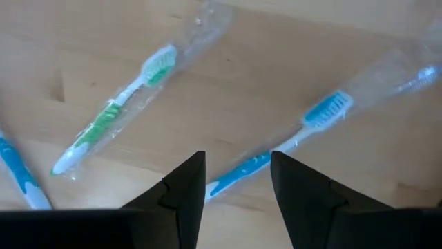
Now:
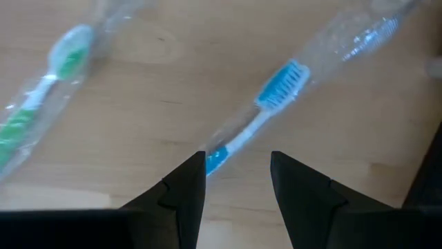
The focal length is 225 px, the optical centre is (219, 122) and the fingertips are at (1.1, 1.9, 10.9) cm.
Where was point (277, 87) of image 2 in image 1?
[322, 111]
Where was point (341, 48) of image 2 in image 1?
[387, 84]
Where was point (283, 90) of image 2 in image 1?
[327, 114]
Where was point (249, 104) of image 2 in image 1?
[295, 121]
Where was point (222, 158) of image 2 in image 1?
[266, 161]
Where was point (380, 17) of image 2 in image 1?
[426, 63]
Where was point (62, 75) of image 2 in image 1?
[151, 82]
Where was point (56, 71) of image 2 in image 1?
[144, 78]
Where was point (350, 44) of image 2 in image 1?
[396, 82]
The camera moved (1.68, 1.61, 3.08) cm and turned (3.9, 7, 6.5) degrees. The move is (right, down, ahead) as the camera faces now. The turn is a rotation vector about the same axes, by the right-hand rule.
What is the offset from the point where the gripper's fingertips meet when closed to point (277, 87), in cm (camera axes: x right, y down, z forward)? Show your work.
Match in image 1: (322, 111)
Lens distortion: small
With the camera's turn undone = (322, 111) rotated by (-3.9, -7, -6.5) degrees = (289, 117)
Parallax in y = 117 − 87 = 30 px
Pixels from centre = 117 − 122 = -5 px
Depth = (focal length × move down − pixels from centre × move ahead) / parallax = (225 × 1.61 − (-5) × 3.08) / 30 = (362.25 − (-15.4)) / 30 = 377.65 / 30 = 12.6 cm
Right of the camera = (x − centre x) × depth / focal length = (277 − 219) × 12.6 / 225 = 3.2 cm
Down from the camera = (y − centre y) × depth / focal length = (87 − 122) × 12.6 / 225 = -2.0 cm
Offset = (right, down, depth) − fingertips = (3.2, -2.0, 12.6) − (1.1, 1.9, 10.9) = (2.1, -3.9, 1.7) cm
Between the fingers? no
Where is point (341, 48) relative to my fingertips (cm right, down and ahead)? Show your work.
Match in image 1: (387, 84)
Lens distortion: small
With the camera's turn undone = (387, 84) rotated by (-3.9, -7, -6.5) degrees = (342, 86)
Parallax in y = 86 − 48 = 38 px
Pixels from centre = 86 − 122 = -36 px
Depth = (focal length × move down − pixels from centre × move ahead) / parallax = (225 × 1.61 − (-36) × 3.08) / 38 = (362.25 − (-110.88)) / 38 = 473.13 / 38 = 12.5 cm
Right of the camera = (x − centre x) × depth / focal length = (341 − 219) × 12.5 / 225 = 6.8 cm
Down from the camera = (y − centre y) × depth / focal length = (48 − 122) × 12.5 / 225 = -4.1 cm
Offset = (right, down, depth) − fingertips = (6.8, -4.1, 12.5) − (1.1, 1.9, 10.9) = (5.7, -6.0, 1.6) cm
Between the fingers? no
